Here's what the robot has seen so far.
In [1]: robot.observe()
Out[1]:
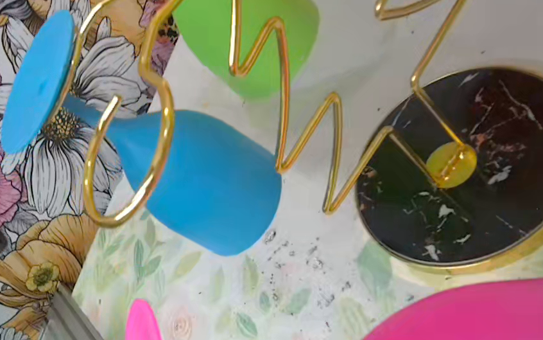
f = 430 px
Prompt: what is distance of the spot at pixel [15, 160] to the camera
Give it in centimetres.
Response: 65.0 centimeters

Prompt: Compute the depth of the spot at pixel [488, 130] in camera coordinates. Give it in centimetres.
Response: 37.5 centimeters

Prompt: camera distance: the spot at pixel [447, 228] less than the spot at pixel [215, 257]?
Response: yep

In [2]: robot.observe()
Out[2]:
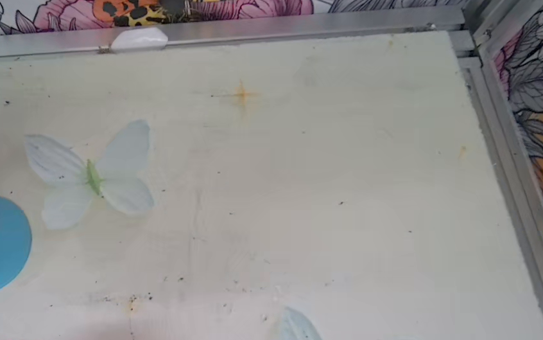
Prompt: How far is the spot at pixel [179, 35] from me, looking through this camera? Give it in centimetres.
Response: 42.8 centimeters

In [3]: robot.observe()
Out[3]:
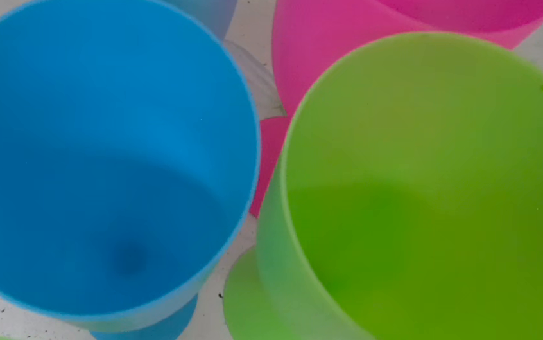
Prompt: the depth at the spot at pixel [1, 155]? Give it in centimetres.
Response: 11.7 centimeters

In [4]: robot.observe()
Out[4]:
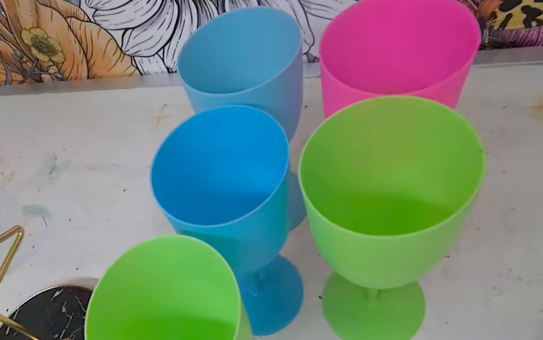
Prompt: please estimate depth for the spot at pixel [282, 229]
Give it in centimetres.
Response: 26.6 centimeters

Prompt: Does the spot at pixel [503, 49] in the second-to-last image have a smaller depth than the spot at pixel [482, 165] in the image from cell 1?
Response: yep

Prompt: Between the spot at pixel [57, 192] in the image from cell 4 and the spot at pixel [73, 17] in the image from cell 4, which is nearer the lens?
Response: the spot at pixel [57, 192] in the image from cell 4

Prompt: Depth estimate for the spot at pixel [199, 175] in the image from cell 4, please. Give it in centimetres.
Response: 29.7 centimeters

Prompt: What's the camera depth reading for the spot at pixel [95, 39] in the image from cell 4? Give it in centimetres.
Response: 58.3 centimeters

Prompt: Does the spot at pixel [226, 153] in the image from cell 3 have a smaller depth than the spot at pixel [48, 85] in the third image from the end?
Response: yep

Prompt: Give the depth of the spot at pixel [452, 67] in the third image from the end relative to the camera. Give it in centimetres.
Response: 45.5 centimeters

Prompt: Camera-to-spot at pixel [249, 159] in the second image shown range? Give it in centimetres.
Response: 36.9 centimeters

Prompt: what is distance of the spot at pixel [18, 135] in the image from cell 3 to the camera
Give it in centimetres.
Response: 12.4 centimeters

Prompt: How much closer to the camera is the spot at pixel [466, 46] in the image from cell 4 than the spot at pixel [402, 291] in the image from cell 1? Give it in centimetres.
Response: 9.3 centimeters

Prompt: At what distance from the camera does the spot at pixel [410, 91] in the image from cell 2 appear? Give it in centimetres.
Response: 43.4 centimeters

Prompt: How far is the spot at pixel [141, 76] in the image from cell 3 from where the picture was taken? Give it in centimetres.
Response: 14.0 centimeters

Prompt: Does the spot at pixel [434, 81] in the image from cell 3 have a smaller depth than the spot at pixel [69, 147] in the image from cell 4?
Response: yep

